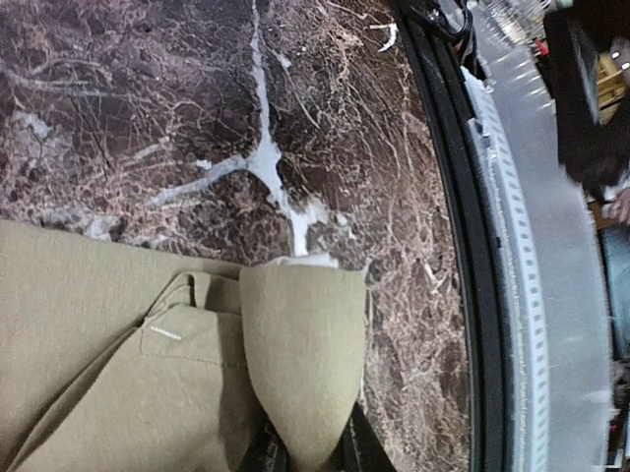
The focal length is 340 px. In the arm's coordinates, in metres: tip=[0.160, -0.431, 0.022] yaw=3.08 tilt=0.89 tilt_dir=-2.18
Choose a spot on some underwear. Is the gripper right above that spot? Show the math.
Underwear: pixel (296, 344)
Going straight down, the gripper lands at: (295, 409)
Offset right in the picture ≈ -0.017 m
Offset up in the picture ≈ 0.023 m
Picture right, in the arm's axes = (cos(yaw), sin(yaw)) = (cos(3.08), sin(3.08)) = (-0.998, 0.062)
Picture up, in the arm's axes = (-sin(yaw), cos(yaw)) = (-0.062, -0.998)
Move = offset right · picture right + offset up · picture up = -0.017 · (-0.998, 0.062) + 0.023 · (-0.062, -0.998) = (0.016, -0.024) m
Goal = tip + move = (0.160, -0.431) + (0.016, -0.024) = (0.176, -0.455) m
Distance to move = √(0.016² + (-0.024)²) = 0.029 m
Lined up (within 0.02 m)? 0.029 ≥ 0.02, so no
